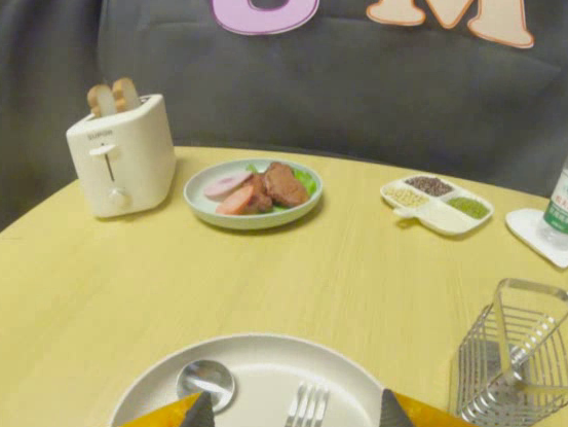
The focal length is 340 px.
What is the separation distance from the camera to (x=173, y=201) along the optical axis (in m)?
0.54

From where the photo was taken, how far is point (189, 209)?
0.52m

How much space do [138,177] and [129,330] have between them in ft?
0.88

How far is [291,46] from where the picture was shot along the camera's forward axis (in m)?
0.63

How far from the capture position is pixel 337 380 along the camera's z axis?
24.0 centimetres

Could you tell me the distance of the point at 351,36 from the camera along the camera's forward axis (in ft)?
1.90

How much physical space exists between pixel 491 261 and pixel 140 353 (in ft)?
1.43

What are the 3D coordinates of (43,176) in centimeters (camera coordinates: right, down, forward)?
(-68.0, -15.5, 77.6)

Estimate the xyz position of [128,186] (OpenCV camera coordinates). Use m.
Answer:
(-0.236, -0.054, 0.477)

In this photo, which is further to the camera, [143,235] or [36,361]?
[143,235]

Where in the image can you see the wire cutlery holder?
(525, 353)

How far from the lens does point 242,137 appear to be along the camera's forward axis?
2.614 ft

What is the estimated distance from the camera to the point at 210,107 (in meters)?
0.77

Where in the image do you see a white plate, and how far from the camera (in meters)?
[257,367], 0.256 meters

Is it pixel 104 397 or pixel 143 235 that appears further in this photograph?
pixel 143 235

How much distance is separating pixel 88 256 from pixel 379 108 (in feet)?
2.01

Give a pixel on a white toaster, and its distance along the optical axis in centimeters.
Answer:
(120, 156), 44.6 centimeters

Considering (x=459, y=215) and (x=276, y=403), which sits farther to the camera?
(x=459, y=215)

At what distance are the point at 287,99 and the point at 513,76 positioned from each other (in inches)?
19.02

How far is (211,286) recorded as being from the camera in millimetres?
361
